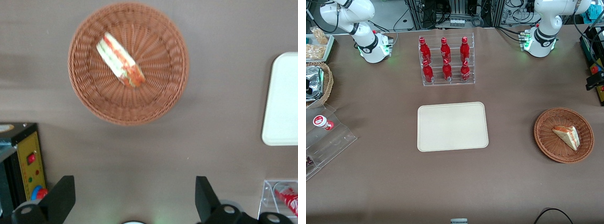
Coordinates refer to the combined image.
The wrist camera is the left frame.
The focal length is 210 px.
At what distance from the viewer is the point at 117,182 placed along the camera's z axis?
652 mm

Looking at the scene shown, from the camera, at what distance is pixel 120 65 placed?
0.456 meters

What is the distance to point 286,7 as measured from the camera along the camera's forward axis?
509 millimetres

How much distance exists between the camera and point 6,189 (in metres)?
0.502

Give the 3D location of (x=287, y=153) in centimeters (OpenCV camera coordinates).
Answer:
(42.9, 12.7, 62.0)

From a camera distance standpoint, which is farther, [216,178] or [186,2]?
[216,178]

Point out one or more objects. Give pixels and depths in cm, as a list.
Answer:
- sandwich (121, 60): 45.4 cm
- basket (90, 97): 53.5 cm
- tray (293, 99): 57.1 cm

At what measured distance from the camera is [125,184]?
0.655m

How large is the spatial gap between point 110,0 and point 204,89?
333 millimetres

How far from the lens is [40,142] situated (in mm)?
615

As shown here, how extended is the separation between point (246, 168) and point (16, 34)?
757 mm

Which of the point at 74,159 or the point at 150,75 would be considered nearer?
the point at 150,75

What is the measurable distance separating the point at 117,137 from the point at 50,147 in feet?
0.679

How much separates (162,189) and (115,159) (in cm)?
18.4

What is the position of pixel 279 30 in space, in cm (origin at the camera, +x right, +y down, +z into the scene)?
(33.8, -21.2, 52.3)

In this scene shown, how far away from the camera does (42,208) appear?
113 millimetres

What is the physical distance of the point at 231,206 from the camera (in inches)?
4.09

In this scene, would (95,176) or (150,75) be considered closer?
(150,75)
